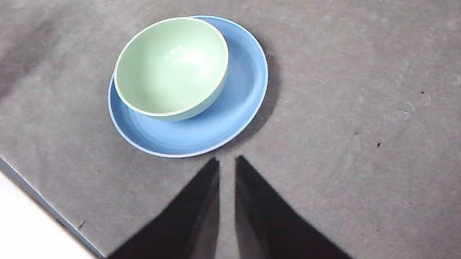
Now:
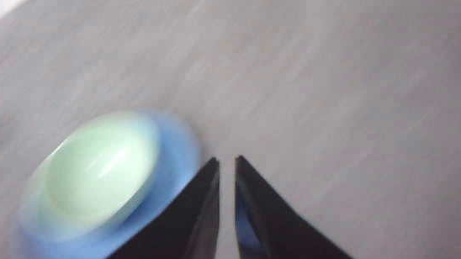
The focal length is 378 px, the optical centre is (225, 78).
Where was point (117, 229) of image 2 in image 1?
[191, 121]
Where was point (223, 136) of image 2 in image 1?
[301, 42]
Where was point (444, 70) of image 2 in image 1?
out of view
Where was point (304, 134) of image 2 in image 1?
[394, 48]
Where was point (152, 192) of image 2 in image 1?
[225, 92]
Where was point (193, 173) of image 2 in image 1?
[267, 77]
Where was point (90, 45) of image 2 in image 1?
out of view
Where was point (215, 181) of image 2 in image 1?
on the gripper
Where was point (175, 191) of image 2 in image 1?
[248, 93]
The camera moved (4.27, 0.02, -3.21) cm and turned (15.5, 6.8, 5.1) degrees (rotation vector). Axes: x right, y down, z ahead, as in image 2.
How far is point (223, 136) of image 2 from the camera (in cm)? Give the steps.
In image 1: (301, 42)
Lens distortion: small
With the camera's turn undone = (301, 42) rotated by (-15.5, -6.8, -5.1) degrees = (257, 140)
Parallax in x = 257 - 223 = 34 px
Pixels from centre = 257 - 225 = 32 px
Depth = (focal length * move right - pixels from centre * move ahead) / parallax = (378 * 4.27 - 32 * (-3.21)) / 34 = (1614.06 - (-102.72)) / 34 = 1716.78 / 34 = 50.5 cm
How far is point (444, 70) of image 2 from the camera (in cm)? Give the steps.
In image 1: out of view, so can't triangulate
Estimated depth ≈ 53.6 cm
